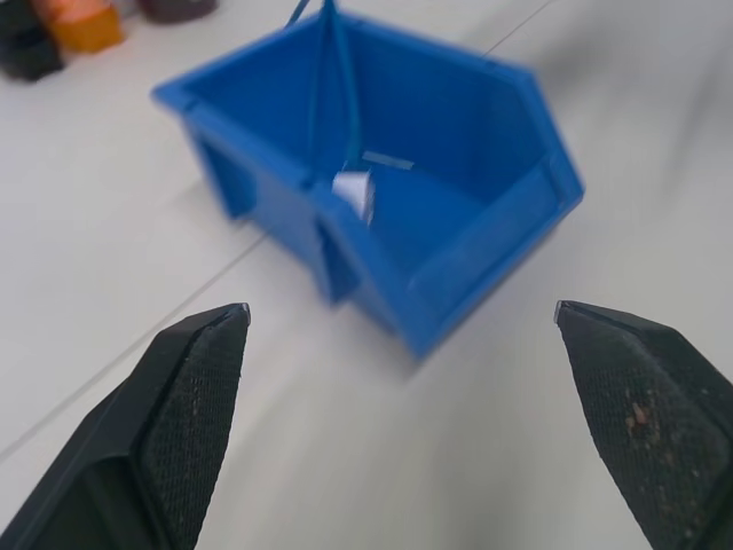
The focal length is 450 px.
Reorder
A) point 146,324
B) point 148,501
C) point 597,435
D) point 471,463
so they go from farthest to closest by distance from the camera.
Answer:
point 146,324 → point 471,463 → point 597,435 → point 148,501

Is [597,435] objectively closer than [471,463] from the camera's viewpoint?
Yes

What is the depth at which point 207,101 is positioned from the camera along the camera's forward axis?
24.6 cm

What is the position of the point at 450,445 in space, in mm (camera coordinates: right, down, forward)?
(34, 68, 183)

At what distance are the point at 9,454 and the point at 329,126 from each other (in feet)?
0.81

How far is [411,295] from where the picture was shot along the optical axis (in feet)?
0.57

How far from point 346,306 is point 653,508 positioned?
17.8 centimetres

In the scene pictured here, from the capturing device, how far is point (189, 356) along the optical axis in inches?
2.83

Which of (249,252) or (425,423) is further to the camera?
(249,252)

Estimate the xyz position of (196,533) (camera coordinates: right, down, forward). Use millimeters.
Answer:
(-27, 40, 70)

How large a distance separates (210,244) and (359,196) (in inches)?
3.92

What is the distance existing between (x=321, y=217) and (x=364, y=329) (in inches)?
2.84

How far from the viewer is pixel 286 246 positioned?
10.46 inches

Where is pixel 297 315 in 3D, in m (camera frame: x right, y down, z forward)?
(-0.036, 0.020, 0.237)

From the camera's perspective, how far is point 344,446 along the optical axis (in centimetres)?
19.3

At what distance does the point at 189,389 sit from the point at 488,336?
16.5 cm

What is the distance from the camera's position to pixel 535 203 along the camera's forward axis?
0.21 m

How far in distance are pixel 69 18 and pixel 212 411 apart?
1.752ft

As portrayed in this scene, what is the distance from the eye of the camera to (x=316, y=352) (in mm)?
221

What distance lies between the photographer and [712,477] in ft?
0.19

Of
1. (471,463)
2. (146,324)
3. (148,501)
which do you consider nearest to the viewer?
(148,501)

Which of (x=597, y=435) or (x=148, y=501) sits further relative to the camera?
(x=597, y=435)

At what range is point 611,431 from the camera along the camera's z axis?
0.262 feet
